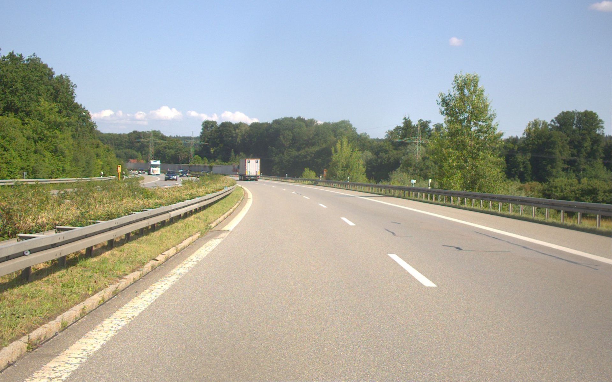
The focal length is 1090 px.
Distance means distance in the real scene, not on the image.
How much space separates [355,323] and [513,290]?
12.9 feet

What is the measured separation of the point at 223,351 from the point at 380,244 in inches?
541

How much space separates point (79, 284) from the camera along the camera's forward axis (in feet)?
41.8

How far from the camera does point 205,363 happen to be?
28.2 ft

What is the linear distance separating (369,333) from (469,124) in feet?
198

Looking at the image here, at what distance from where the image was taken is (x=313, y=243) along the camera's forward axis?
76.3 ft

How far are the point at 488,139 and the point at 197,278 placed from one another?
56.4 meters

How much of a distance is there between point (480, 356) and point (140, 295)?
5.62 metres

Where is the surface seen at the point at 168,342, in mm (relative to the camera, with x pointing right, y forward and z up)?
(-1206, 9724, -1378)

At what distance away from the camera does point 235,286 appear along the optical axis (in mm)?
14370

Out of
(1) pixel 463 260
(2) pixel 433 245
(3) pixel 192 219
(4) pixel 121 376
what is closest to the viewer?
(4) pixel 121 376

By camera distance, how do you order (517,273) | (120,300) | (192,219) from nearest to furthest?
(120,300), (517,273), (192,219)

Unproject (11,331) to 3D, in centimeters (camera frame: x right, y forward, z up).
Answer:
(-245, 916, -121)

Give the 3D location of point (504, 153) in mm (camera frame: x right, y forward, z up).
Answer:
(12970, 70609, 2181)

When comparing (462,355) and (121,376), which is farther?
(462,355)

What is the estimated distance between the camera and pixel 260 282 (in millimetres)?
14939

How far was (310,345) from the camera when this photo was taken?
9524 millimetres

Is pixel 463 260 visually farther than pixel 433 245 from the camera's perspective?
No

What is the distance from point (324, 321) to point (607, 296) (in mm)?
4302

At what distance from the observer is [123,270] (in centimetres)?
1493

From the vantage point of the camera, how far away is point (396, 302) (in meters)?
12.7

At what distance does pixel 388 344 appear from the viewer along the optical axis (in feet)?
31.5
